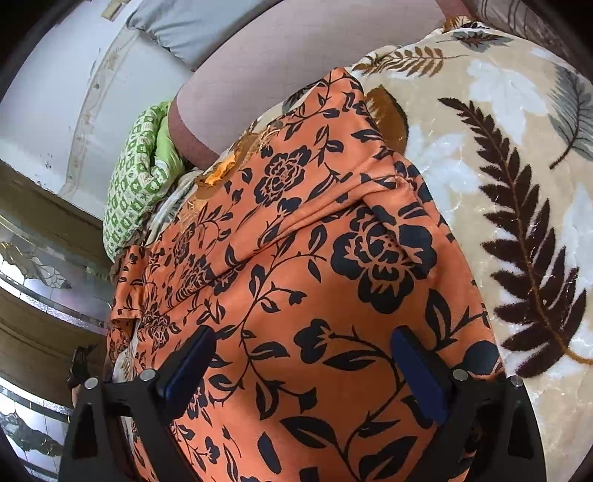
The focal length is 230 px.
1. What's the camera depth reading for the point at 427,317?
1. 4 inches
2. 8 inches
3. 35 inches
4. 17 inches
1. 4 inches
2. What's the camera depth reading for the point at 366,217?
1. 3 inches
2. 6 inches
2. 6 inches
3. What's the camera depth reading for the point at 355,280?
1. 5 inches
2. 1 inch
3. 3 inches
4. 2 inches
1. 5 inches
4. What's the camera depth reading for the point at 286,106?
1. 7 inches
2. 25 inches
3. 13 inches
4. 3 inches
3. 13 inches
